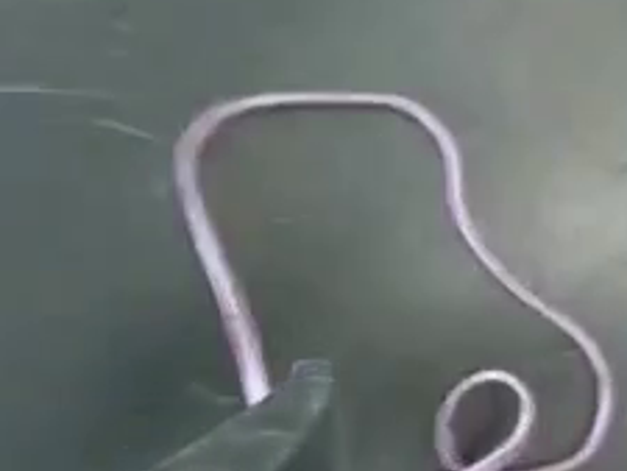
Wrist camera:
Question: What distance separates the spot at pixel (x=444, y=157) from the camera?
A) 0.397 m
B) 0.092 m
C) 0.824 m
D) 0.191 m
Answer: D

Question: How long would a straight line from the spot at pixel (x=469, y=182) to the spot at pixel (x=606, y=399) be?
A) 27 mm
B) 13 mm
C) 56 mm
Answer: C

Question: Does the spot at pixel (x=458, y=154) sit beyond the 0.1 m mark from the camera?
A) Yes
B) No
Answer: A

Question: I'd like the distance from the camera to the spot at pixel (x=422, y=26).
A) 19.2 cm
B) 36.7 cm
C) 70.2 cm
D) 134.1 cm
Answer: A

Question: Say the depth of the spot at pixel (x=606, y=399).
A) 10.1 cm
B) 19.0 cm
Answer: B

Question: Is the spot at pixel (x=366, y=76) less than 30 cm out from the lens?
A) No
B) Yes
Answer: B

